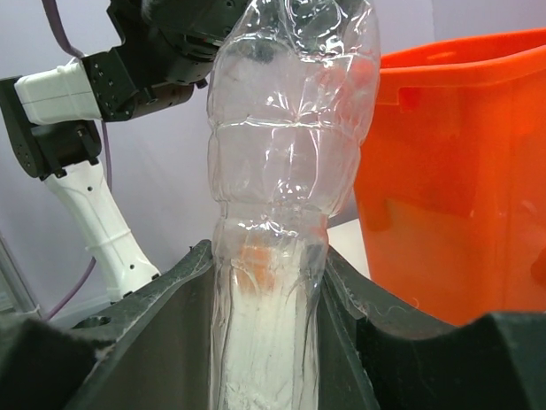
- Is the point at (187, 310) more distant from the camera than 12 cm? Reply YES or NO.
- NO
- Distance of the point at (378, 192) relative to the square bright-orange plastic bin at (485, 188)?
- 16.5 cm
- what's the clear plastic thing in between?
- it's between the dark jaws of the gripper.
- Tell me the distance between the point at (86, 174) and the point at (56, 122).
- 7.2 cm
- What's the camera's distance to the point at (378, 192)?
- 56.0 cm
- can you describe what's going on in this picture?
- a dark gripper is holding a clear, shiny plastic item upright, and it looks like an empty bottle. a bright orange bin stands on the right, and a black and white robot arm is on the left. the wall behind is a pale greyish purple.
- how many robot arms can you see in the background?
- just one
